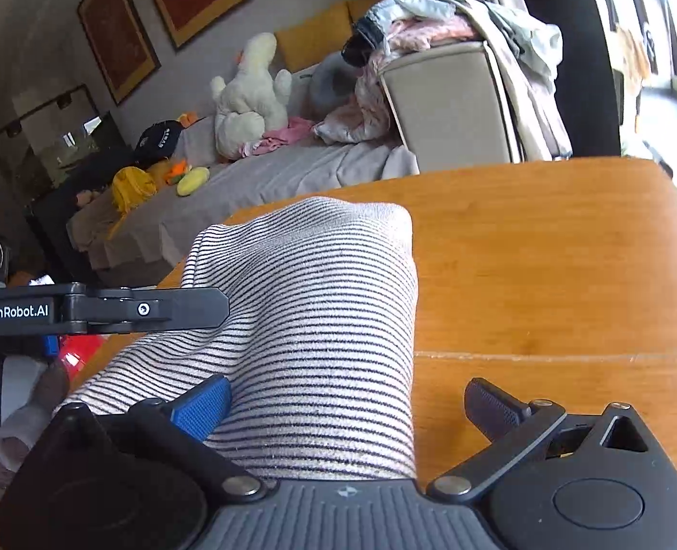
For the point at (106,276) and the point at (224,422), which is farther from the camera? point at (106,276)
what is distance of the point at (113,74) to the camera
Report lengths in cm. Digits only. 204
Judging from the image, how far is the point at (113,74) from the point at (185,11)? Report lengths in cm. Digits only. 97
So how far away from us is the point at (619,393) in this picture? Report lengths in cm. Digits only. 12
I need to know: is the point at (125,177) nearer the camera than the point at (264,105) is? no
